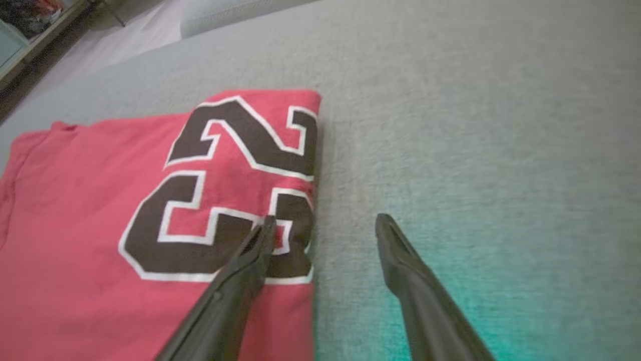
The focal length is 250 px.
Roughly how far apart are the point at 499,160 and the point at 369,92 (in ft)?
0.252

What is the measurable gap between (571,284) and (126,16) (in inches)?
101.37

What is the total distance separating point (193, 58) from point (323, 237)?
22.2 centimetres

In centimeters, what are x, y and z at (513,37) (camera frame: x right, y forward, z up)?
(10.9, 13.5, 9.3)

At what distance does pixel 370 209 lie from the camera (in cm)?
11.6

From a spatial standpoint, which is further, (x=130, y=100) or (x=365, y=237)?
(x=130, y=100)

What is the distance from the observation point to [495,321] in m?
0.084

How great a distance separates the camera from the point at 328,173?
129 millimetres

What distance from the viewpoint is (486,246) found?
97 mm

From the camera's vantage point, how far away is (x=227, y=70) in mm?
196

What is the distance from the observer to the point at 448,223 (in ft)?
0.343

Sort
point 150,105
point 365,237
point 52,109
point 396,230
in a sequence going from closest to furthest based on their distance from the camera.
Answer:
1. point 396,230
2. point 365,237
3. point 150,105
4. point 52,109

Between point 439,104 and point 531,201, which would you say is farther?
point 439,104

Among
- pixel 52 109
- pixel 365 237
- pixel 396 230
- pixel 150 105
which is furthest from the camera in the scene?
pixel 52 109

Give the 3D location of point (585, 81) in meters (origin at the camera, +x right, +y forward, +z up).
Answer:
(0.127, 0.112, 0.057)

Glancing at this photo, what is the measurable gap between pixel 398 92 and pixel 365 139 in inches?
1.39

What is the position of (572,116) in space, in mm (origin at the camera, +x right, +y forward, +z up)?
(115, 107, 38)

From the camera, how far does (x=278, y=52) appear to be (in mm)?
188

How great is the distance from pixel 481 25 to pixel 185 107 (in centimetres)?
20.9

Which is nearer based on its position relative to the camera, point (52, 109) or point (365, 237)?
point (365, 237)

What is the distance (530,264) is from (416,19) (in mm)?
166

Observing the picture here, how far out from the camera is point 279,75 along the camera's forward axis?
0.173 metres

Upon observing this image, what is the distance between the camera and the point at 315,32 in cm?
19.0
